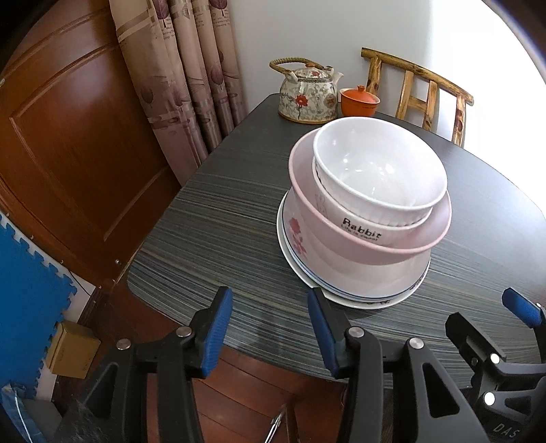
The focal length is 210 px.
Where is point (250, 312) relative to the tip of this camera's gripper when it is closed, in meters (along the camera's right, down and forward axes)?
(-0.016, 0.032, 0.041)

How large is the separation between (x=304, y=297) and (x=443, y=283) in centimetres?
16.3

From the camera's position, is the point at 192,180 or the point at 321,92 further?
the point at 321,92

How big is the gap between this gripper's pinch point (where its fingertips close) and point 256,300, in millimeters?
54

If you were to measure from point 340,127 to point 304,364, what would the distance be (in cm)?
19.5

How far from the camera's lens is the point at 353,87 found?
524mm

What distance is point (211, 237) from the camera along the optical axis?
0.716 ft

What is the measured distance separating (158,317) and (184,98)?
0.770m

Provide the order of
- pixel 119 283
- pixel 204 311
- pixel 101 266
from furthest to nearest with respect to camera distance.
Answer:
pixel 119 283 > pixel 101 266 > pixel 204 311

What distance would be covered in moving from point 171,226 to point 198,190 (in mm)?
62

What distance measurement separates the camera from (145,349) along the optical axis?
65mm

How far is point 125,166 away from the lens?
0.600 m

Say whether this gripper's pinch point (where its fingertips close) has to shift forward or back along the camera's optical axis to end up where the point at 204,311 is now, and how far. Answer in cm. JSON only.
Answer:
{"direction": "back", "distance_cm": 4.2}

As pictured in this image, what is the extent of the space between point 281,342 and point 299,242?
0.281 feet

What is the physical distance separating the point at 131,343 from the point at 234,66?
0.890m

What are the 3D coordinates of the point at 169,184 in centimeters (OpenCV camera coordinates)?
(-44.5, -22.9, 83.8)

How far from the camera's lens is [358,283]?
151mm

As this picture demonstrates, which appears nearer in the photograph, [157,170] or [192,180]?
[192,180]

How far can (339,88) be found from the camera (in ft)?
1.799

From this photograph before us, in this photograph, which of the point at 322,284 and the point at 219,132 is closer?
the point at 322,284

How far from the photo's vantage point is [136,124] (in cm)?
56.3

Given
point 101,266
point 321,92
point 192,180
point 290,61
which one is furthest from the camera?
point 101,266

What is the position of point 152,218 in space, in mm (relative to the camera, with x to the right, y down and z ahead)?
(-515, -75, 818)

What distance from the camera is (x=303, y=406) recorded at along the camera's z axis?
50.2 centimetres

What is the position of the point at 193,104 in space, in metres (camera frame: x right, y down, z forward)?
(-0.262, -0.454, 0.589)

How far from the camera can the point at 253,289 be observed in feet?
0.603

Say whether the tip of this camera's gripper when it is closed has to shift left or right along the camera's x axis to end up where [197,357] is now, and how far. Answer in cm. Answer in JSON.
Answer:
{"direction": "left", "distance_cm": 2.6}
